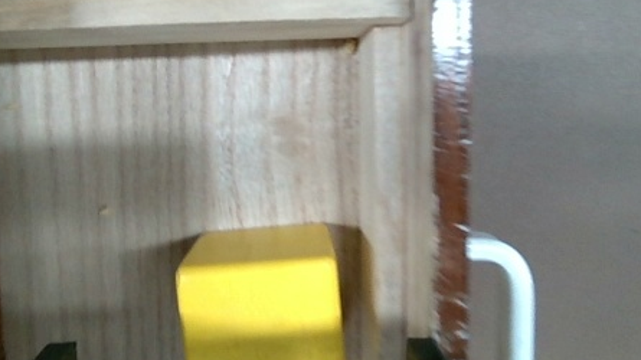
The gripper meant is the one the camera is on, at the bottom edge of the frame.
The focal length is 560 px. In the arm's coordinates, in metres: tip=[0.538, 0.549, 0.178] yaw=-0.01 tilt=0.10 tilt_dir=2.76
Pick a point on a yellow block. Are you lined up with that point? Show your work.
Yellow block: pixel (258, 293)
Spot straight below the gripper: (243, 350)
Error right in the picture ≈ 0.006 m
Error up in the picture ≈ 0.020 m
Picture right, in the arm's axes = (cos(yaw), sin(yaw)) = (cos(-0.01), sin(-0.01)) = (1.000, -0.010)
Picture up, in the arm's axes = (-sin(yaw), cos(yaw)) = (0.010, 1.000)
Move = error right × picture right + error up × picture up = 0.006 × (1.000, -0.010) + 0.020 × (0.010, 1.000) = (0.006, 0.020) m
New position = tip + move = (0.538, 0.549) + (0.006, 0.020) = (0.544, 0.569) m
Length of the move = √(0.006² + 0.020²) = 0.021 m
Lined up (within 0.02 m)? 0.021 ≥ 0.02, so no
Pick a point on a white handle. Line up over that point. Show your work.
White handle: pixel (486, 249)
Spot straight below the gripper: (243, 350)
Error right in the picture ≈ 0.076 m
Error up in the picture ≈ 0.025 m
Picture right, in the arm's axes = (cos(yaw), sin(yaw)) = (cos(-0.01), sin(-0.01)) = (1.000, -0.010)
Picture up, in the arm's axes = (-sin(yaw), cos(yaw)) = (0.010, 1.000)
Move = error right × picture right + error up × picture up = 0.076 × (1.000, -0.010) + 0.025 × (0.010, 1.000) = (0.076, 0.024) m
New position = tip + move = (0.538, 0.549) + (0.076, 0.024) = (0.614, 0.573) m
Length of the move = √(0.076² + 0.024²) = 0.080 m
Lined up to begin with (within 0.02 m)? 0.080 ≥ 0.02, so no
